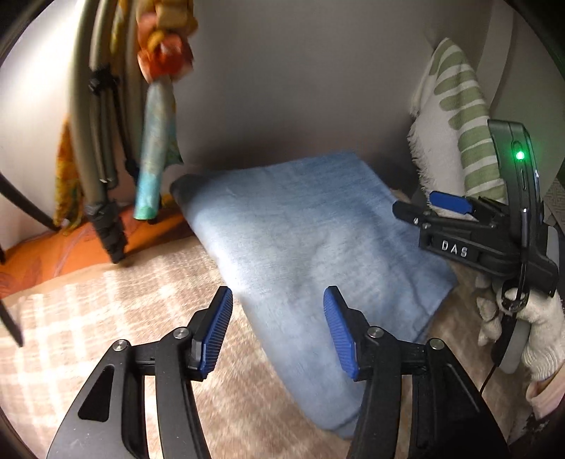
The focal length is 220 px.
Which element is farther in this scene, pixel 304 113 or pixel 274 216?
pixel 304 113

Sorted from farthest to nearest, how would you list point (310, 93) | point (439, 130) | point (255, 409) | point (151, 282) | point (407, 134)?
point (407, 134) → point (439, 130) → point (310, 93) → point (151, 282) → point (255, 409)

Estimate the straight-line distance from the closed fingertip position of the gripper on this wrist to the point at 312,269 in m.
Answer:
0.039

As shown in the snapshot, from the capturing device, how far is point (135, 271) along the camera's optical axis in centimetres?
15.0

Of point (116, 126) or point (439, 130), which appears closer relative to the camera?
point (116, 126)

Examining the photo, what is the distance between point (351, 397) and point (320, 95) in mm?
306

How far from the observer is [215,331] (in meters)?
0.081

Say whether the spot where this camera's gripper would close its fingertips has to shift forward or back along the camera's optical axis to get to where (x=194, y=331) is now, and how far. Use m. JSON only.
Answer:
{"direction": "back", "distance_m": 0.053}

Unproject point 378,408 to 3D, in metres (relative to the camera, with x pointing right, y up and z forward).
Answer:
(0.027, -0.047, 0.040)

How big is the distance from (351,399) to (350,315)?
2.53 inches

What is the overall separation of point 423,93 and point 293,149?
0.331m

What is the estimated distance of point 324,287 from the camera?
0.494 feet

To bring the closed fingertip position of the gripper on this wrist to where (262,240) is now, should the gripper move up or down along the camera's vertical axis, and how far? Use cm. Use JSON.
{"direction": "up", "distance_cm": 3.0}

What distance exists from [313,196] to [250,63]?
150mm

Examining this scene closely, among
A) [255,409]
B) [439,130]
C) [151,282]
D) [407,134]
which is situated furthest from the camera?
[407,134]

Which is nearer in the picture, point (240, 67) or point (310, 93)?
point (240, 67)

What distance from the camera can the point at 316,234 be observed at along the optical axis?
0.183 meters

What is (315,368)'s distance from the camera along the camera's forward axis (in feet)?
0.355

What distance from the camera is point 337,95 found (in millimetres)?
245

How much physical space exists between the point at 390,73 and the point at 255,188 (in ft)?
1.012

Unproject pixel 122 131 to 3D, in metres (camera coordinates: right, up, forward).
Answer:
(-0.117, 0.077, 0.117)

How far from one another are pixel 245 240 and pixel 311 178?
11.5cm

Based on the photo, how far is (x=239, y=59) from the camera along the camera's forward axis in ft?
0.497

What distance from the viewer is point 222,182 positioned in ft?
0.646

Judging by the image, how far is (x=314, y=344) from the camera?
118 millimetres

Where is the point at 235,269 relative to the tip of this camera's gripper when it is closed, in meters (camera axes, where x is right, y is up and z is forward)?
(-0.030, 0.011, 0.014)

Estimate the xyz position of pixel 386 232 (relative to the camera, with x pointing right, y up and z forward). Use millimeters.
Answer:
(114, 2, 211)
